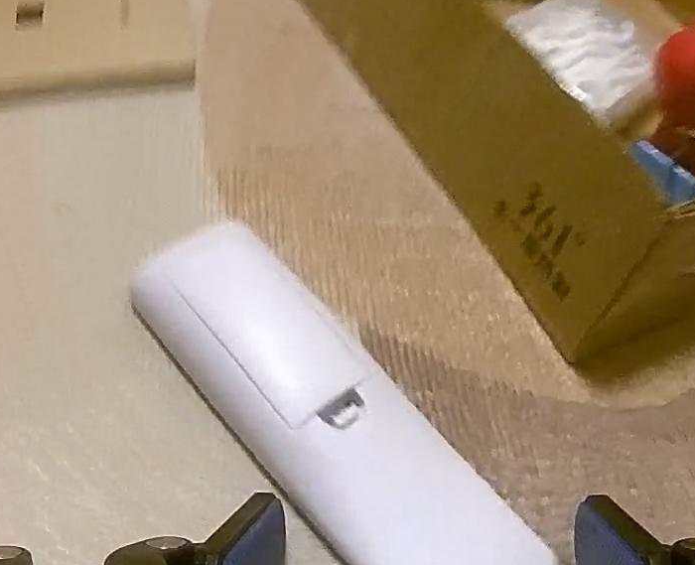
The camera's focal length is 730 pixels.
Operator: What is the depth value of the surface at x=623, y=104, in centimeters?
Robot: 25 cm
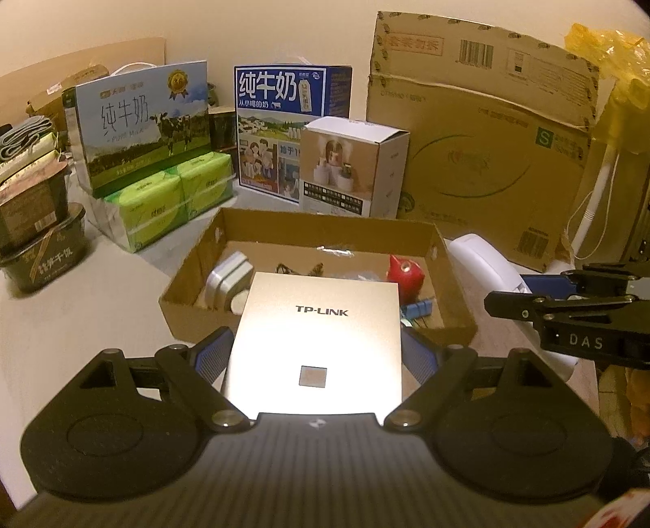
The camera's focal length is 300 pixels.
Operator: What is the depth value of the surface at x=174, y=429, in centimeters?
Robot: 5 cm
